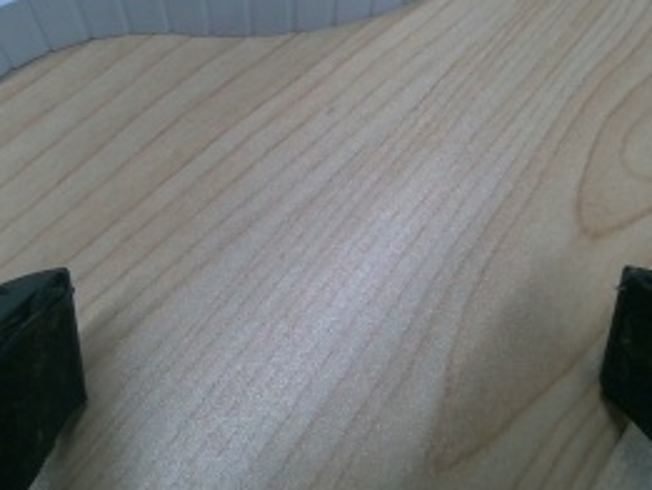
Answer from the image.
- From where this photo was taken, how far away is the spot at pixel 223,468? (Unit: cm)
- 8.8 cm
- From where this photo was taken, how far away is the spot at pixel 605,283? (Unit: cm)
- 10.9 cm
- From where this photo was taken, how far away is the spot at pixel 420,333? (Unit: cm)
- 10.2 cm
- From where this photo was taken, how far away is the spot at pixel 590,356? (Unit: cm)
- 10.2 cm
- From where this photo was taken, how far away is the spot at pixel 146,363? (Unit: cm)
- 9.6 cm
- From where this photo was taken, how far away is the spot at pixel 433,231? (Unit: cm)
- 11.2 cm
